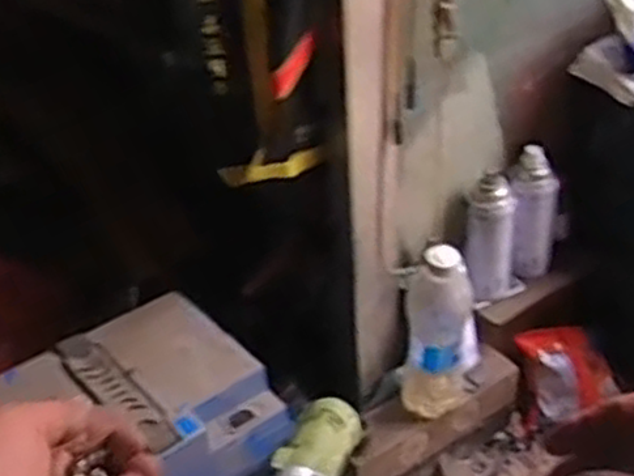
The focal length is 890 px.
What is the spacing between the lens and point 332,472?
0.79m

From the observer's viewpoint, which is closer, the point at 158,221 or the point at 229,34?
the point at 229,34

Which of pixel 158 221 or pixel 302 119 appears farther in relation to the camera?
pixel 158 221

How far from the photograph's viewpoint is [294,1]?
77.0 centimetres

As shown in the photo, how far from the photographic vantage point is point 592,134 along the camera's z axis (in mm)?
1046

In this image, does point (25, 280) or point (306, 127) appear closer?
point (306, 127)

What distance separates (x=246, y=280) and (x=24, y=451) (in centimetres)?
61.1

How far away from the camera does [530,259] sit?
107.5cm

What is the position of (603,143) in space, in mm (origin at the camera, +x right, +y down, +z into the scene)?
(346, -116, 1048)

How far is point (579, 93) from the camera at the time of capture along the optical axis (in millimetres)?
1028

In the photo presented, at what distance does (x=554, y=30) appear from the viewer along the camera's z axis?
1.03 meters

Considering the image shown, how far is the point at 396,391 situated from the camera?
993 millimetres

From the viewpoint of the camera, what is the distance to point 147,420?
766mm

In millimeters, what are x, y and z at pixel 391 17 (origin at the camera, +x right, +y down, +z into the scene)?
(68, -196, 807)

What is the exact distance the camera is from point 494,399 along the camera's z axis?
1.03 m

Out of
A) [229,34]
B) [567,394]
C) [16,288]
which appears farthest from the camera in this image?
[567,394]

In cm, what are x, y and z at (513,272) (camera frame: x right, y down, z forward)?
(23.7, 4.1, 105.6)

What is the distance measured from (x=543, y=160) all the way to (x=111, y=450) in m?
0.71

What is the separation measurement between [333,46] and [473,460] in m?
0.54

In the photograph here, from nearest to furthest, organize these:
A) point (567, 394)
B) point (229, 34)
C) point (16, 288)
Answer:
point (229, 34) → point (16, 288) → point (567, 394)

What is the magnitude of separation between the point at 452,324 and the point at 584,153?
306 mm

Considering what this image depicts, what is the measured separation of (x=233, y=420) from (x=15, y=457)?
1.405 ft

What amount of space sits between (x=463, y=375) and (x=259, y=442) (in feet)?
0.98
